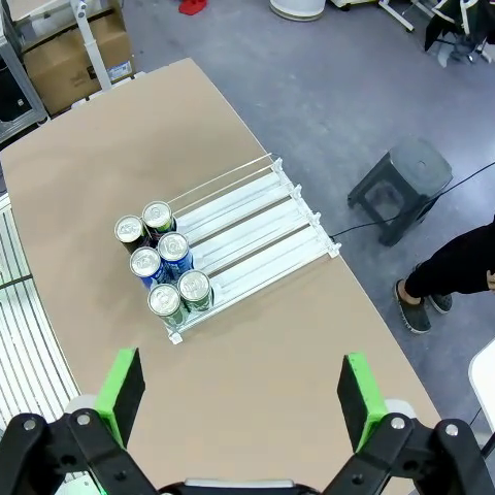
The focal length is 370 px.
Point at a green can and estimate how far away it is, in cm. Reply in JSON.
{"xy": [197, 293], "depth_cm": 58.3}
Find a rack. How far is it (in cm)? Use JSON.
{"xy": [259, 232], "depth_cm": 76.2}
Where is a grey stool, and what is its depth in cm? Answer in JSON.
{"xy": [413, 165], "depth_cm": 139.2}
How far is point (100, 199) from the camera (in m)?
0.795
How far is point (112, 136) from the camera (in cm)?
85.2
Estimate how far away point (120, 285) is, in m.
0.731
